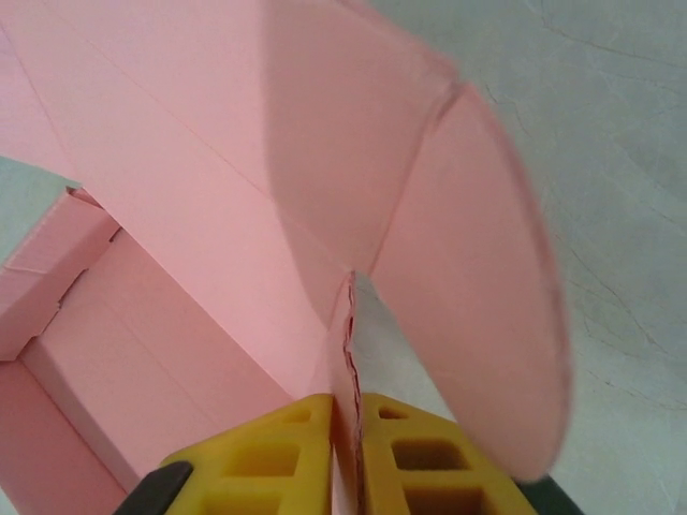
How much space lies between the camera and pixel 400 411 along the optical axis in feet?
0.265

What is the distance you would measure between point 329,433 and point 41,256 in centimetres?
18.8

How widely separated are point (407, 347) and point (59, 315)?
18.7 cm

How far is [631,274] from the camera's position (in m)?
0.167

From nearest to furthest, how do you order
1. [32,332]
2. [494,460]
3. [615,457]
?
1. [494,460]
2. [615,457]
3. [32,332]

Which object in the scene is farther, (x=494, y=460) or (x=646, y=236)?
(x=646, y=236)

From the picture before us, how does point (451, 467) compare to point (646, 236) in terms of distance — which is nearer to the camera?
point (451, 467)

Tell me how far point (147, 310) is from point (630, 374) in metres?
0.220

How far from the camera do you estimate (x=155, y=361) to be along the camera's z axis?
0.691ft

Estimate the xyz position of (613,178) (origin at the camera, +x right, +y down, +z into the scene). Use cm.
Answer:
(11.4, -3.3, 17.3)

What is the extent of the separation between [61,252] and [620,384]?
255mm

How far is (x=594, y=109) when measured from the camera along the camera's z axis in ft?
0.581

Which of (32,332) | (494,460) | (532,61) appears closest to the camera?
(494,460)

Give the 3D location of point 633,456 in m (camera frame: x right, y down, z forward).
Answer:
(0.114, 0.076, 0.161)

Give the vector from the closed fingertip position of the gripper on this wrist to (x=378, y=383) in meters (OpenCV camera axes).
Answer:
(0.016, 0.020, 0.093)

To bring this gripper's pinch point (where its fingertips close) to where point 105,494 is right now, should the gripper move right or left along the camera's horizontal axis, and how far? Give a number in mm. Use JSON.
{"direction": "left", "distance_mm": 114}

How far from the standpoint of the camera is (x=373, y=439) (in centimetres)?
7.0

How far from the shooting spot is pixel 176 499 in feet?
0.181

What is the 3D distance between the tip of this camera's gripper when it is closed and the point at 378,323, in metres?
0.098

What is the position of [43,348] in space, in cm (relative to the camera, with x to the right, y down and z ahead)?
(-16.1, 4.9, 22.8)

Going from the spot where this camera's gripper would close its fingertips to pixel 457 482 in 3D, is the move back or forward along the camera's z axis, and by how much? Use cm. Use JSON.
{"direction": "back", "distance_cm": 3.5}

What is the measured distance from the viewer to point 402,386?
18.4cm

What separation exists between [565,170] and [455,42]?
0.077m

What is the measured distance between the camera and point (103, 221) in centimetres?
21.0

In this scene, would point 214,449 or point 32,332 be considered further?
point 32,332

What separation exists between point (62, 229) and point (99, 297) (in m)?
0.045

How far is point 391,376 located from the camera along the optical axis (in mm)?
185
